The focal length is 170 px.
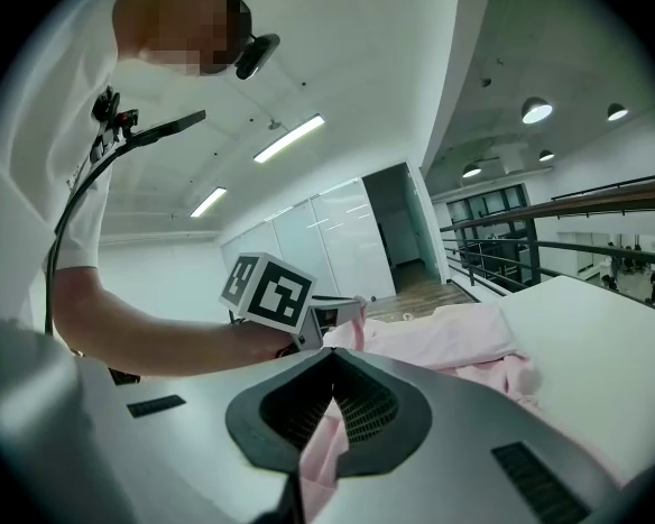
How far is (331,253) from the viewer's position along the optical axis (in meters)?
3.349

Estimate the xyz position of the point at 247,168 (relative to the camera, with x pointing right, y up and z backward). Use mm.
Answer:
(-1825, 2113, -3382)

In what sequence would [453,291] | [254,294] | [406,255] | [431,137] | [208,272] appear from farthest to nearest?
[406,255] > [208,272] > [453,291] > [431,137] > [254,294]

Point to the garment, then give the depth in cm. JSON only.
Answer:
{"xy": [442, 341], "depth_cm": 31.5}

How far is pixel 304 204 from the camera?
11.209ft

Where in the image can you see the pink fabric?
(324,449)

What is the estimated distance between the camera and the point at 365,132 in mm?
2705

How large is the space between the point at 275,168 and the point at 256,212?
1.132 m

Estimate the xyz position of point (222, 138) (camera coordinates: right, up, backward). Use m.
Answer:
(-1.923, 2.252, -2.429)

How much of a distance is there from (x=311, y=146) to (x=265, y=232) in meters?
2.176

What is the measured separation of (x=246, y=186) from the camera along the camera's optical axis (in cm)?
388.5

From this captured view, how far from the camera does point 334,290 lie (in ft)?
11.215

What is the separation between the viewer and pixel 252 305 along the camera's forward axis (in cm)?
14.4

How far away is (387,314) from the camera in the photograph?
2.283m

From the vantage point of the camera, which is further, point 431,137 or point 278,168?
point 278,168

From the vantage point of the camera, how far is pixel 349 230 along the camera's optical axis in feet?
10.368

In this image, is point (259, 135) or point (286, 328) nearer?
point (286, 328)

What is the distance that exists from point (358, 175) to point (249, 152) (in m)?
2.229

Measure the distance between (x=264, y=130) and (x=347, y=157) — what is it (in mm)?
1617
